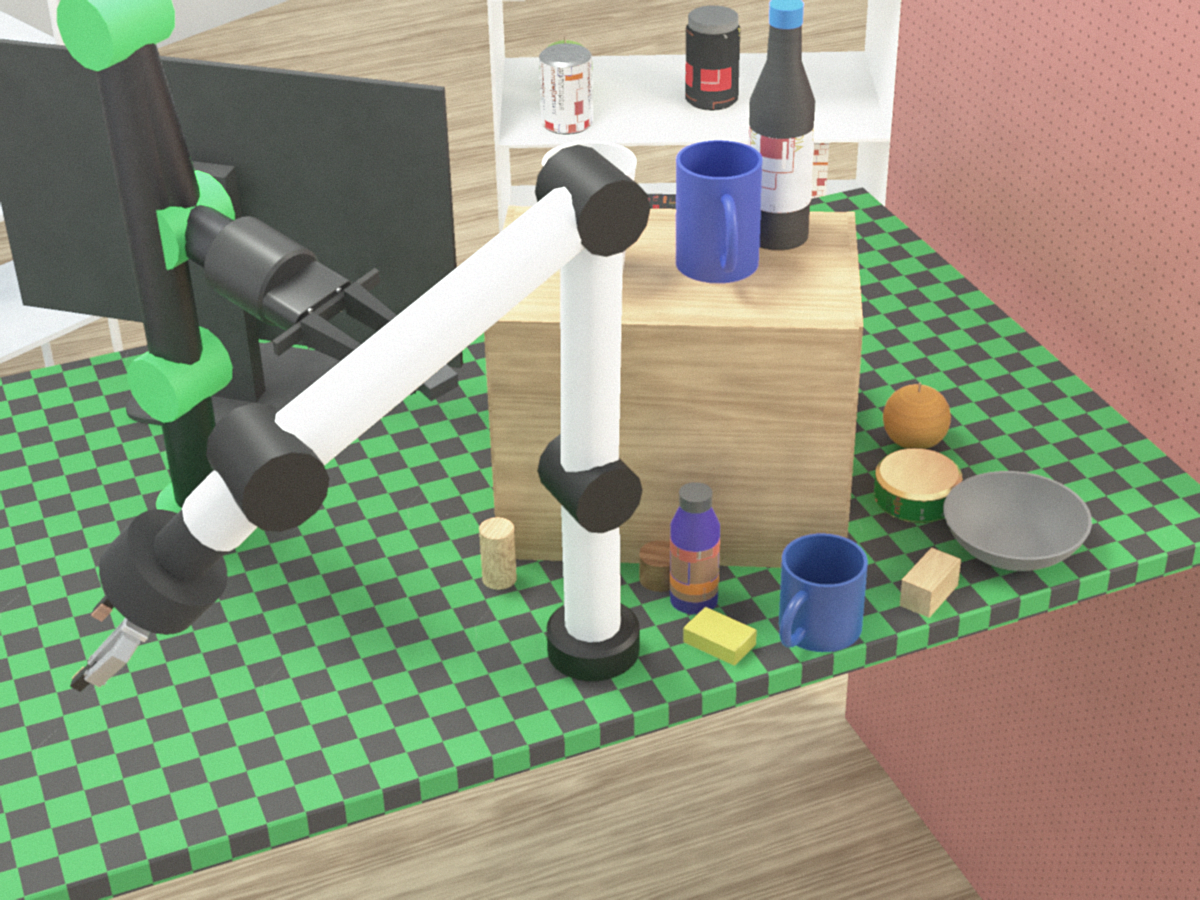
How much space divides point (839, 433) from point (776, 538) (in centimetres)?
13.4

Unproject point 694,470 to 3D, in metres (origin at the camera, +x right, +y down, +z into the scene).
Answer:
(0.088, 0.019, 1.812)

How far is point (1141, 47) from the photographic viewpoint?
1957 millimetres

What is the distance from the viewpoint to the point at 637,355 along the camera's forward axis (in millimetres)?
1742

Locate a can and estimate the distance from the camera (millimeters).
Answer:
(915,484), 1918 millimeters

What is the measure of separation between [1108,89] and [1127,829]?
0.895m

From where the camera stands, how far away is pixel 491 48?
105.03 inches

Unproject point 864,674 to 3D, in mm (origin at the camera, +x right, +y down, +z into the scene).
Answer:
(400, 340, 2958)

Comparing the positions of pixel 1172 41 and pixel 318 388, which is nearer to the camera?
pixel 318 388

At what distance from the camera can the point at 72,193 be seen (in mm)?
2037

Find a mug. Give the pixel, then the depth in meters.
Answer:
(821, 605), 1.740 meters

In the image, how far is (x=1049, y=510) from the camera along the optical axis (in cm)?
191.0

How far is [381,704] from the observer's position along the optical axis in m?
1.724

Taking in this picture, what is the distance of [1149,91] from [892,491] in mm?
483

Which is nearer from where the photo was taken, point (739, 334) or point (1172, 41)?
point (739, 334)

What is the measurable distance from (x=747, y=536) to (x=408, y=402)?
17.82 inches

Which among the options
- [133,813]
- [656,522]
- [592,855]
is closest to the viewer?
[133,813]

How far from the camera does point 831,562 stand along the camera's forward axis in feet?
5.915

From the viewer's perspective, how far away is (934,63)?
2339 millimetres
